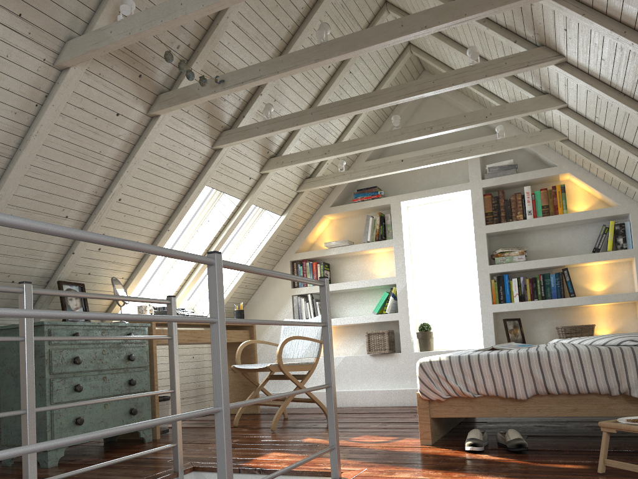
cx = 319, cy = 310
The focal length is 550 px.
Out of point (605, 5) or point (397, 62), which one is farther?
point (397, 62)

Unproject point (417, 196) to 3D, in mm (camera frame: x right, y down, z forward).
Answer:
(853, -990, 4762)

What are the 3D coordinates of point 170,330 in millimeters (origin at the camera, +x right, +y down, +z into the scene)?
(-704, 95, 2596)

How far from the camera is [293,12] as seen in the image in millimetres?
3269

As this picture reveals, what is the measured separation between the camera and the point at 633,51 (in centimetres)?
214

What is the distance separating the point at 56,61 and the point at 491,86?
2.86 meters

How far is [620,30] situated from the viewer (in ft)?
6.89

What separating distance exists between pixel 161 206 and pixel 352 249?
76.1 inches

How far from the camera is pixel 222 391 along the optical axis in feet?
5.05

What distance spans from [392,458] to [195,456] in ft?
3.52

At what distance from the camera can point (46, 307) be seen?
345 centimetres

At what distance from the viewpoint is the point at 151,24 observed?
224 cm

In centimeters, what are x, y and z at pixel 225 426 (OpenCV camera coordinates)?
(-26, 32, 154)

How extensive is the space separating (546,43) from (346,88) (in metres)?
1.76

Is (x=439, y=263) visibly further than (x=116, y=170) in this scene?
Yes

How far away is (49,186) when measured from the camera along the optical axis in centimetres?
290

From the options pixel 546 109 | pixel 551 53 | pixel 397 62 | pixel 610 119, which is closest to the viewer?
pixel 551 53

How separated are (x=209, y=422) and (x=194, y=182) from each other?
1.89m

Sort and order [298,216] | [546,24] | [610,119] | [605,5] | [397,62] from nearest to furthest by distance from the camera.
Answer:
[605,5]
[546,24]
[610,119]
[397,62]
[298,216]

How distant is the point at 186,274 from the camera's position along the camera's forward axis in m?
4.37

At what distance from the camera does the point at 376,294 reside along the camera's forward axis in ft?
16.7

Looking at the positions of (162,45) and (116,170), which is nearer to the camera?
(162,45)

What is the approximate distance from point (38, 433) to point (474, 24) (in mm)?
3202
